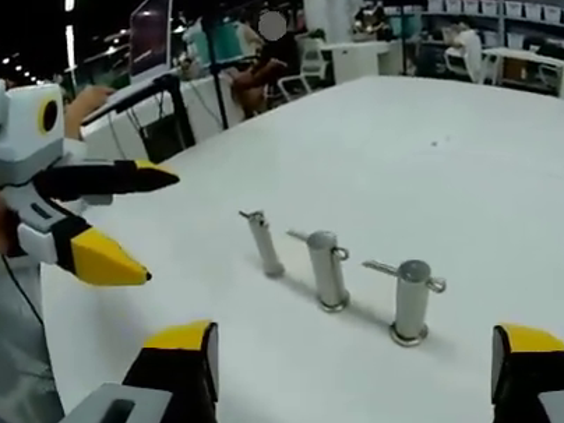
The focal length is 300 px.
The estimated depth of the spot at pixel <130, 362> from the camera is 20 centimeters.
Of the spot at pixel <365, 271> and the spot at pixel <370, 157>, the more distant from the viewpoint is the spot at pixel <370, 157>.
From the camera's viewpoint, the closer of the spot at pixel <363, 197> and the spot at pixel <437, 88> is the spot at pixel <363, 197>.
